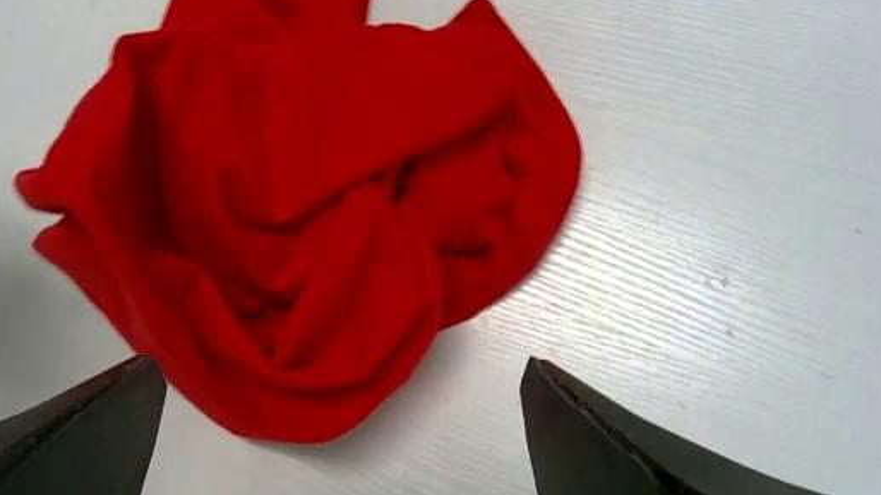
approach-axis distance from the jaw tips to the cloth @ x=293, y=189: 12.9 centimetres.
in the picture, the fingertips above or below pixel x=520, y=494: Above.
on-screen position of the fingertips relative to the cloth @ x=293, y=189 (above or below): Below.
